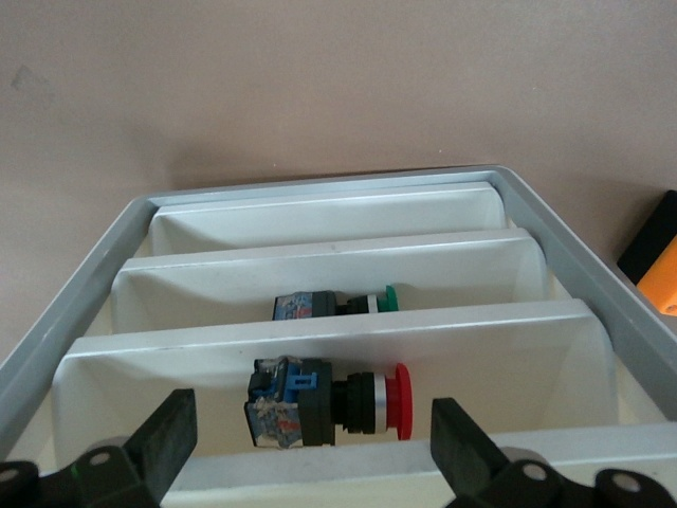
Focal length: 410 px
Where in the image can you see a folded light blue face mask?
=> no folded light blue face mask in this image
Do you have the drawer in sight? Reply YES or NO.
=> YES
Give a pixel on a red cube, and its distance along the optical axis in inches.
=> not in this picture
